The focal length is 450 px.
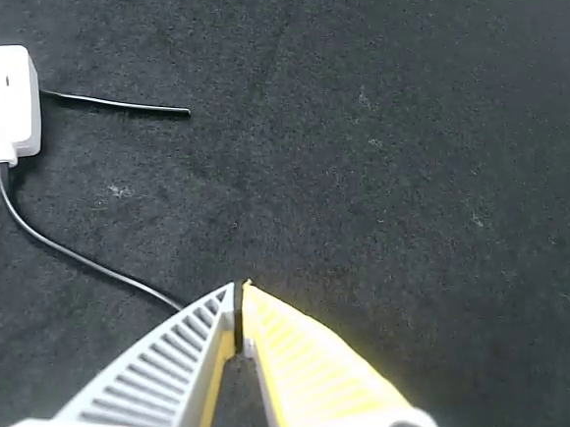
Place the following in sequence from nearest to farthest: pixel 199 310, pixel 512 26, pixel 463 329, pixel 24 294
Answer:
pixel 199 310 < pixel 24 294 < pixel 463 329 < pixel 512 26

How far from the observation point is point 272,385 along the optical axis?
9.5 centimetres

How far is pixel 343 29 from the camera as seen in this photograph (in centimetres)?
27.6

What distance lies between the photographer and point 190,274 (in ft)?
0.606

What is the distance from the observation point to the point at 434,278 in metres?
0.202

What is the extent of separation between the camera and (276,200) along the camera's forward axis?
20.9 centimetres

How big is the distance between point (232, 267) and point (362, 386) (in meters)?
0.106

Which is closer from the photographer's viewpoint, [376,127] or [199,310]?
[199,310]

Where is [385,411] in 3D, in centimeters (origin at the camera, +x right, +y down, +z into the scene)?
(1.8, 3.6, 8.2)

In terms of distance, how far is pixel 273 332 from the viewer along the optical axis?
0.112 meters

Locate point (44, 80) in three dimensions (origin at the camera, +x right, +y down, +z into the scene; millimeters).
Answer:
(-122, -68, 223)

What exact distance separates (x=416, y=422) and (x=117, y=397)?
56mm

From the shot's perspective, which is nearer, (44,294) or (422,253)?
(44,294)

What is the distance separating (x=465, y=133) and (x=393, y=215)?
0.072 metres

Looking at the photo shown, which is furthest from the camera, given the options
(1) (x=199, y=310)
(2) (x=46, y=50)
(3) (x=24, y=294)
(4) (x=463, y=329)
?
(2) (x=46, y=50)

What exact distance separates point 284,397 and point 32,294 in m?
0.127

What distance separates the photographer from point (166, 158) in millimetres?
211

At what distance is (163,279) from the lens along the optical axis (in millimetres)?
182

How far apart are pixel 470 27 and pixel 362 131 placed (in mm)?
122

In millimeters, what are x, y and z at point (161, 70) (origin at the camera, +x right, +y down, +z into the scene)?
(-66, -77, 238)

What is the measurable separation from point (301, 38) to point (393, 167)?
0.325ft

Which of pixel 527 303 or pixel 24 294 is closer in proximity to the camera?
pixel 24 294

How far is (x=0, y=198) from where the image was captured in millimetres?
188
